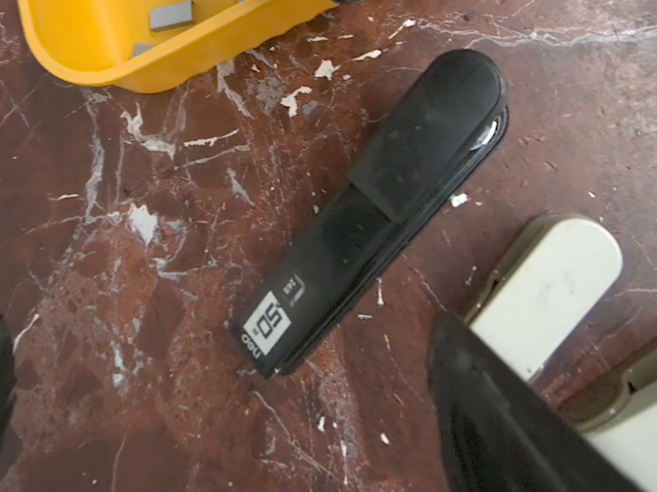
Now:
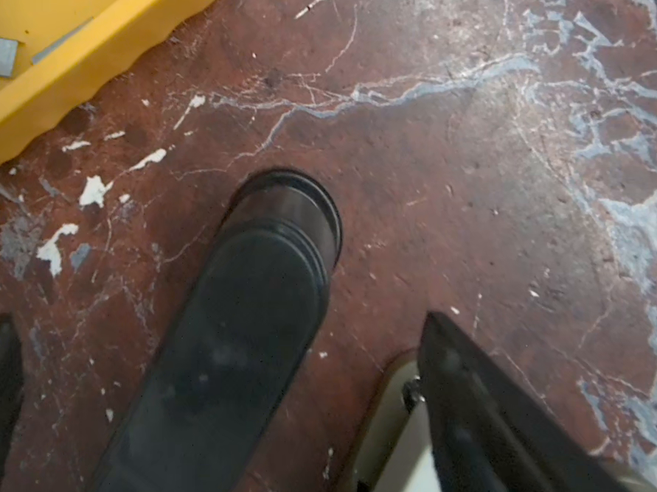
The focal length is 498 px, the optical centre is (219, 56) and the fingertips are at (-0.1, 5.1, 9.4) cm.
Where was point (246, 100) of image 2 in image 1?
[446, 27]
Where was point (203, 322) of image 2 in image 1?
[422, 97]
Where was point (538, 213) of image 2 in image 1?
out of view
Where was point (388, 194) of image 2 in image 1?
[549, 106]
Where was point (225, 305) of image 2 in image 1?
[437, 89]
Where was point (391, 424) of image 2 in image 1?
[525, 244]
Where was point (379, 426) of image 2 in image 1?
[515, 248]
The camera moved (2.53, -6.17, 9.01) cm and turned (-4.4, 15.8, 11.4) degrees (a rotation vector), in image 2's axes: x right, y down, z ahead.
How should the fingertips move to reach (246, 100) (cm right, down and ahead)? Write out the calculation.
In image 1: (446, 27)
Lens distortion: small
With the camera's turn undone = (446, 27) rotated by (4.4, -15.8, -11.4) degrees = (285, -36)
Parallax in y = -36 - 100 = -136 px
Pixels from centre = -36 - 56 = -92 px
Depth = (focal length * move down - pixels from centre * move ahead) / parallax = (498 * (-6.17) - (-92) * 9.01) / (-136) = (-3072.66 - (-828.92)) / (-136) = -2243.74 / (-136) = 16.5 cm
Right of the camera = (x - centre x) * depth / focal length = (246 - 219) * 16.5 / 498 = 0.9 cm
Down from the camera = (y - centre y) * depth / focal length = (100 - 56) * 16.5 / 498 = 1.5 cm
Offset = (right, down, depth) - fingertips = (0.9, 1.5, 16.5) - (-0.1, 5.1, 9.4) = (1.0, -3.6, 7.1) cm
Would closing now pinch that exact spot? no
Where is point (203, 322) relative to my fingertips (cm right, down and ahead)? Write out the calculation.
In image 1: (422, 97)
Lens distortion: small
With the camera's turn undone = (422, 97) rotated by (4.4, -15.8, -11.4) degrees = (275, 32)
Parallax in y = 32 - 322 = -290 px
Pixels from centre = 32 - 56 = -24 px
Depth = (focal length * move down - pixels from centre * move ahead) / parallax = (498 * (-6.17) - (-24) * 9.01) / (-290) = (-3072.66 - (-216.24)) / (-290) = -2856.42 / (-290) = 9.8 cm
Right of the camera ≈ -0.3 cm
Down from the camera ≈ 4.9 cm
Offset = (right, down, depth) - fingertips = (-0.3, 4.9, 9.8) - (-0.1, 5.1, 9.4) = (-0.2, -0.2, 0.4) cm
Would closing now pinch that exact spot? yes
